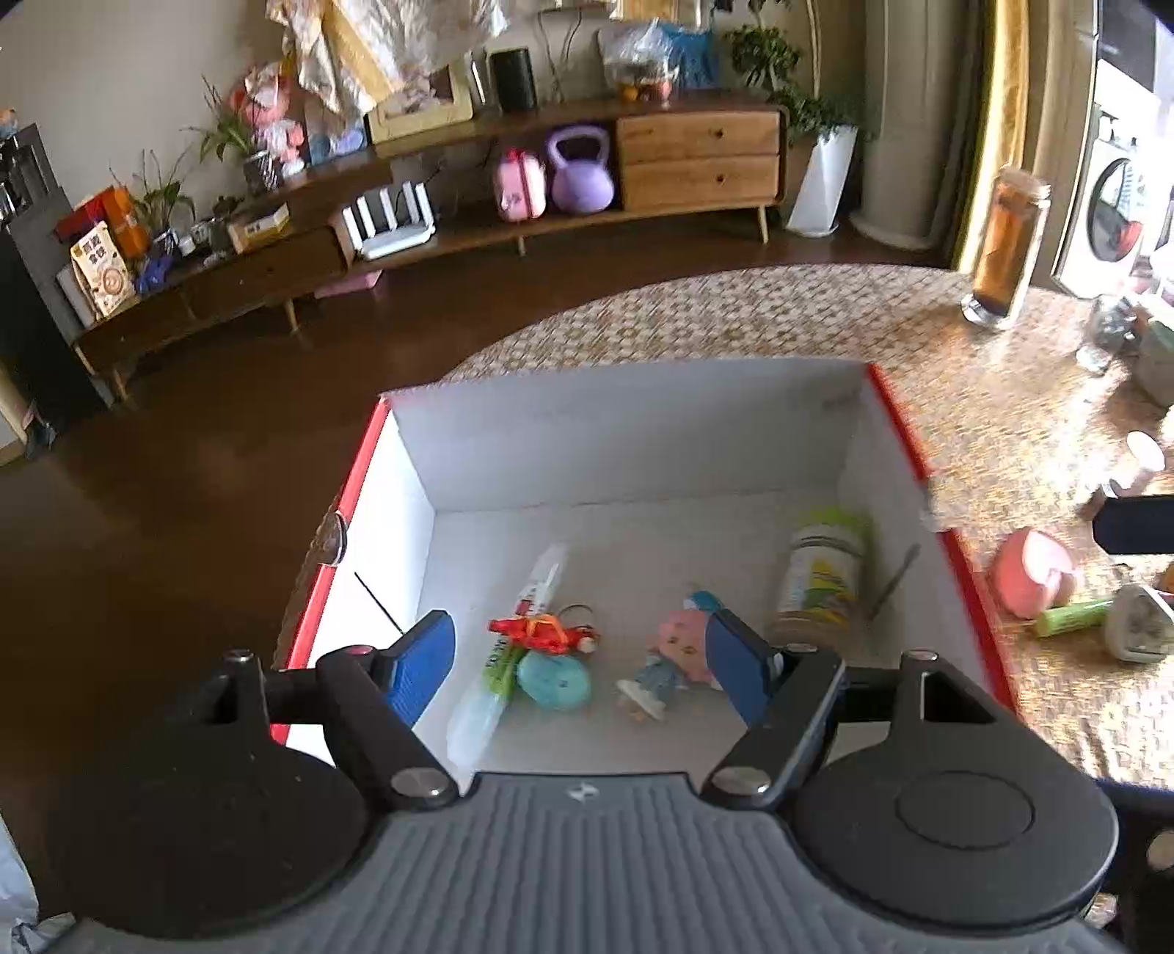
Tip to tip, the teal round toy located at <552, 680> measures about 38 mm.
